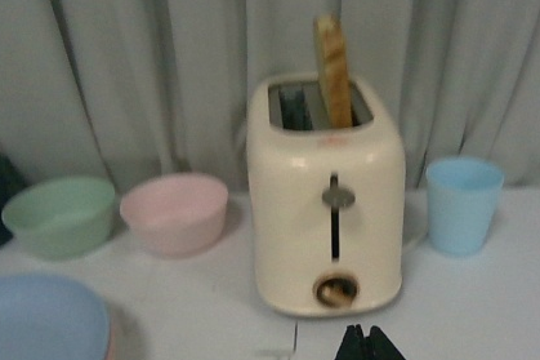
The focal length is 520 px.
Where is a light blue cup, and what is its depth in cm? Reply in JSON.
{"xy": [468, 181], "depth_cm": 54.3}
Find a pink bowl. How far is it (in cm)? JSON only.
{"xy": [164, 200], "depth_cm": 59.9}
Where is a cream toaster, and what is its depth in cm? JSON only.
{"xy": [324, 182], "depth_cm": 38.5}
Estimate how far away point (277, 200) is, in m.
0.397
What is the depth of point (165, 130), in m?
0.587
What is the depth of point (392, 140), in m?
0.406
